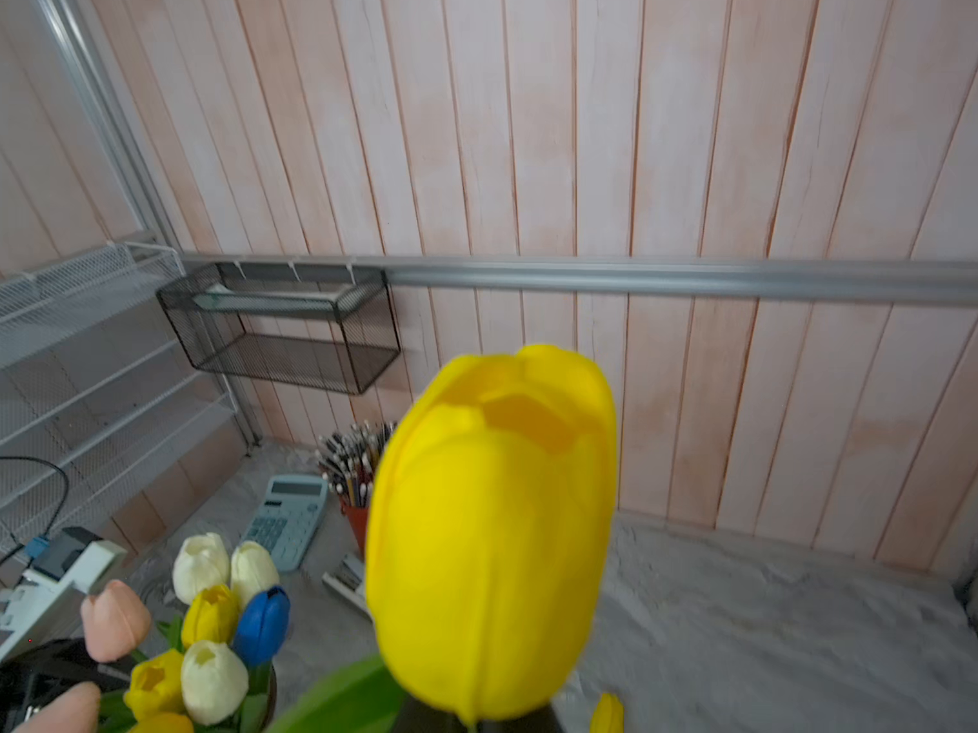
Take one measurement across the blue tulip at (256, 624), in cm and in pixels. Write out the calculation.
Actual size ≈ 3.2 cm
Edges: (240, 619), (285, 633)
Size in pixels = √((285 - 240)² + (633 - 619)²) = 47 px
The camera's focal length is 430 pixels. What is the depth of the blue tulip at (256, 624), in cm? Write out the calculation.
Depth = focal length · actual size / size in pixels = 430 · 3.2 / 47 = 29.3 cm
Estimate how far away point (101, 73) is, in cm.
65.7
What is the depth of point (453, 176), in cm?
55.0
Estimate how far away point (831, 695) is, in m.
0.468
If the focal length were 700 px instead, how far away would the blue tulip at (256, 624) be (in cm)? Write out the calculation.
Depth = focal length · actual size / size in pixels = 700 · 3.2 / 47 = 47.7 cm
